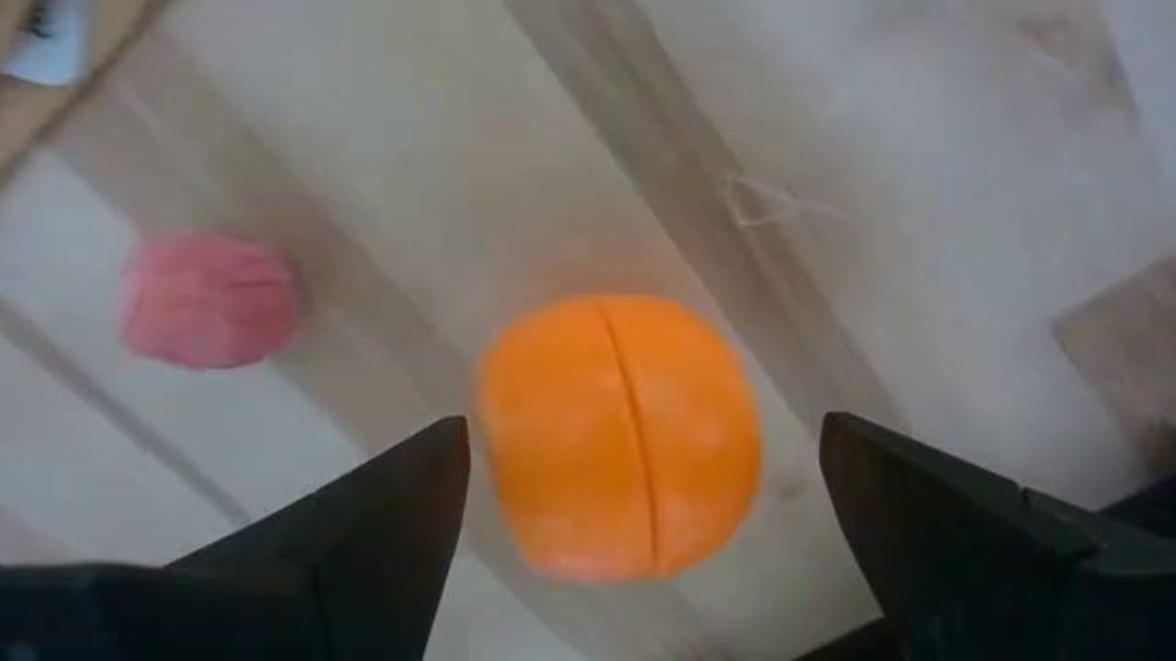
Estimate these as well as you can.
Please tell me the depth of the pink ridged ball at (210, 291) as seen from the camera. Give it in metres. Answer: 0.110
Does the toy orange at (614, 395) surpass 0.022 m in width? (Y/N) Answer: Y.
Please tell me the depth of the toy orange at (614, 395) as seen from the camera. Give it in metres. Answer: 0.093
